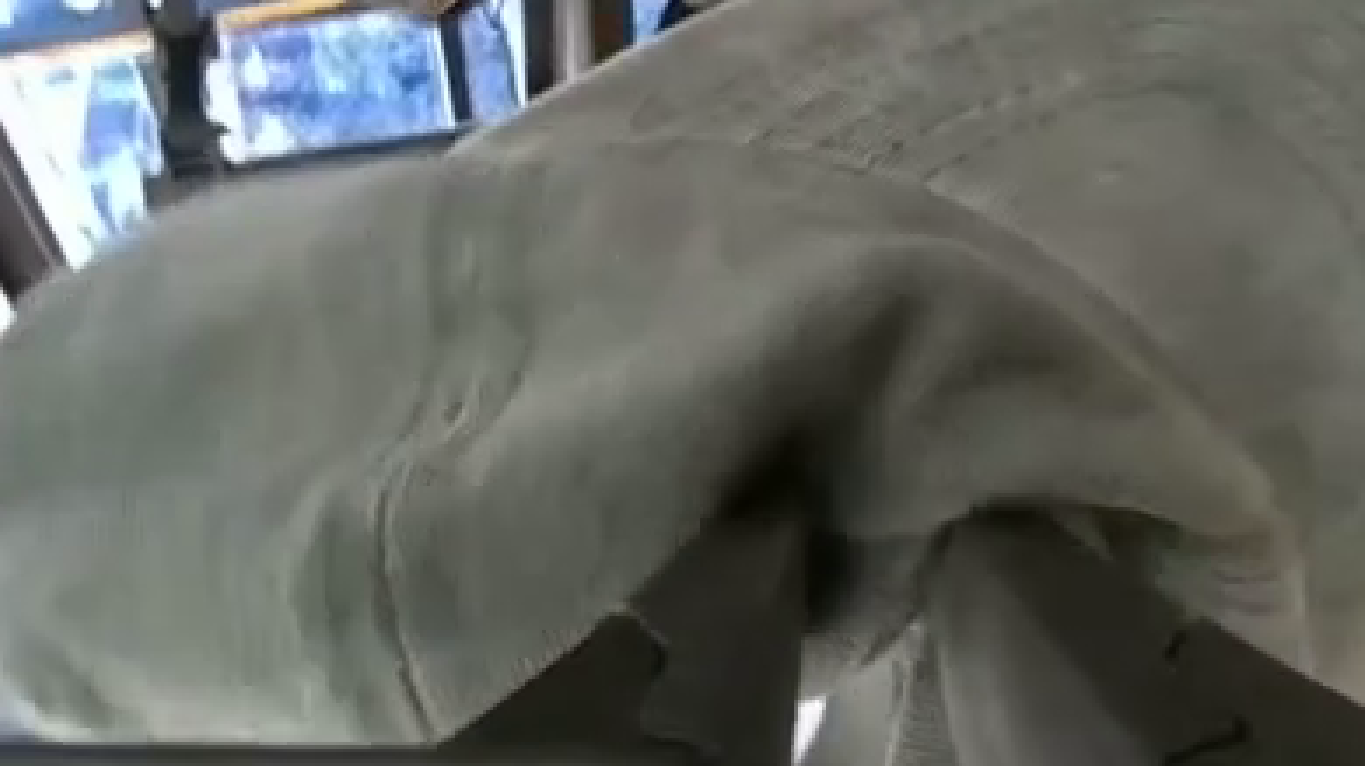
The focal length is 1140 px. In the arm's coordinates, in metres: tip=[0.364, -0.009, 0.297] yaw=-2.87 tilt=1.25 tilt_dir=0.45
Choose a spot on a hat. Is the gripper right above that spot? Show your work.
Hat: at (1209, 323)
Where the gripper would land: (1308, 419)
Error right in the image ~ -0.005 m
Error up in the image ~ 0.011 m
Image right, in the arm's axes = (cos(yaw), sin(yaw)) = (cos(-2.87), sin(-2.87)) = (-0.963, -0.268)
Image up, in the arm's axes = (-sin(yaw), cos(yaw)) = (0.268, -0.963)
Move = error right * image right + error up * image up = -0.005 * (-0.963, -0.268) + 0.011 * (0.268, -0.963) = (0.008, -0.009) m
Goal = tip + move = (0.364, -0.009) + (0.008, -0.009) = (0.372, -0.018) m
Length of the move = sqrt(0.008**2 + (-0.009)**2) = 0.012 m
Lined up (within 0.02 m)? 0.012 < 0.02, so yes
